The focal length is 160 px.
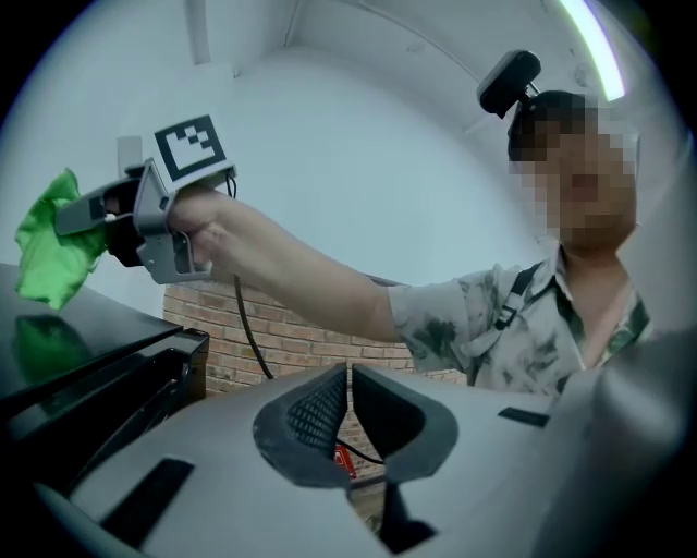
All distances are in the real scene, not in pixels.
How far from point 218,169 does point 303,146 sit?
66.2 centimetres

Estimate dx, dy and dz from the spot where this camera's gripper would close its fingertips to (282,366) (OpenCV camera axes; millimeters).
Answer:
(-290, 314, 522)

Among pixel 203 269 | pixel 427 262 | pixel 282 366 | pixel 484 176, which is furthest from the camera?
pixel 484 176

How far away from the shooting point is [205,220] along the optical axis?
12.3 centimetres

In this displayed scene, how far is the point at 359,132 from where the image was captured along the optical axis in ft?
2.20

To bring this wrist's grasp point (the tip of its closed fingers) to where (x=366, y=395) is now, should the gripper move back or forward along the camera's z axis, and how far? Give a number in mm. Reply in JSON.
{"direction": "back", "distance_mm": 24}

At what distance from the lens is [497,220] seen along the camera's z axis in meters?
1.13

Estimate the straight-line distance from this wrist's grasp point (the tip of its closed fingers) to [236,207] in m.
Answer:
0.18

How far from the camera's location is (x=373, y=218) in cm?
65.6

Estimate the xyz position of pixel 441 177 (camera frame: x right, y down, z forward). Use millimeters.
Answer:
(594, -664, 869)

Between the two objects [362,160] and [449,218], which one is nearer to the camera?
[362,160]

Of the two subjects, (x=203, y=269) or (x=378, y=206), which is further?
(x=378, y=206)

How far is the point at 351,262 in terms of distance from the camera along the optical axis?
609 millimetres

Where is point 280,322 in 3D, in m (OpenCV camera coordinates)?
(-0.282, 0.170, 0.642)

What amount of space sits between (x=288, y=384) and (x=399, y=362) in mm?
894

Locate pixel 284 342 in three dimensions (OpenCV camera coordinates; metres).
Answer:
(-0.268, 0.260, 0.643)

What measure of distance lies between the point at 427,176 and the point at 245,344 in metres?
1.26

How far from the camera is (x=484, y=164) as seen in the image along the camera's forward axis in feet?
3.90

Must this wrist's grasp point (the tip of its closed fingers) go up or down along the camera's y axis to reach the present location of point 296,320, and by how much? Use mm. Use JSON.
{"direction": "down", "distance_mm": 115}

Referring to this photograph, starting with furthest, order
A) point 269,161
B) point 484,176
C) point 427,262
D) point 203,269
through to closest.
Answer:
point 484,176 > point 427,262 > point 269,161 > point 203,269

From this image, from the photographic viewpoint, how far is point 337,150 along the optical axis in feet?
2.03

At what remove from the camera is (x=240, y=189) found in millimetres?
478

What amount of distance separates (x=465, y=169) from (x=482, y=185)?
0.882 ft

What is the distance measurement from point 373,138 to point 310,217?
23.14 inches

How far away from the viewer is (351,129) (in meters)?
0.65

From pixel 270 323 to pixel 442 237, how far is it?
0.95 metres

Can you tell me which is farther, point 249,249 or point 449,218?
point 449,218
